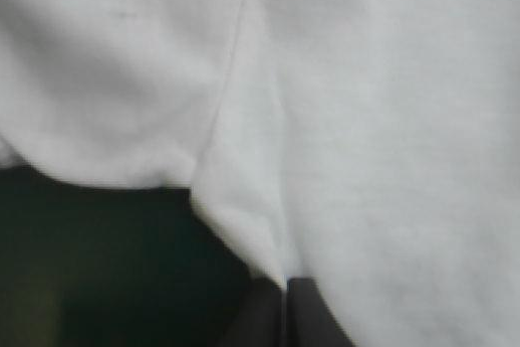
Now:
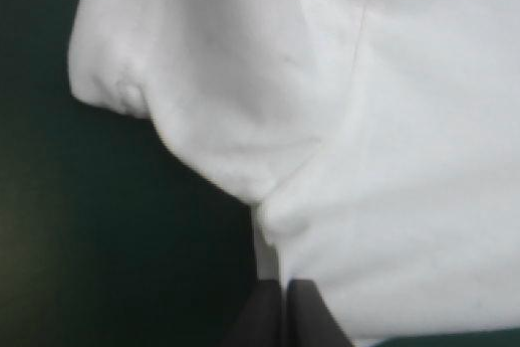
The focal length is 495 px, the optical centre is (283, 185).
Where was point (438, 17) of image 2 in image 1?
out of view
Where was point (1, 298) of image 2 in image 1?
out of view
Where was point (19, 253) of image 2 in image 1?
out of view
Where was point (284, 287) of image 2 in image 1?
on the gripper
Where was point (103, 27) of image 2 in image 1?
out of view
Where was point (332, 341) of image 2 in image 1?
on the gripper
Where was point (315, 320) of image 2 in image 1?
on the gripper
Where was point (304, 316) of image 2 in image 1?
on the gripper
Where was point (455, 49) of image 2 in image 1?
out of view
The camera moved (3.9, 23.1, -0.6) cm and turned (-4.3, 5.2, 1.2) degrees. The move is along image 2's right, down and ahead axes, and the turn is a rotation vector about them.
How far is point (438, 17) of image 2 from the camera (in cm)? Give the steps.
Same point in image 1: out of view, so can't triangulate
Depth by eye ≈ 15.1 cm
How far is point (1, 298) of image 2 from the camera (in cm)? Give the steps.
Same point in image 1: out of view, so can't triangulate
Depth by eye ≈ 14.6 cm
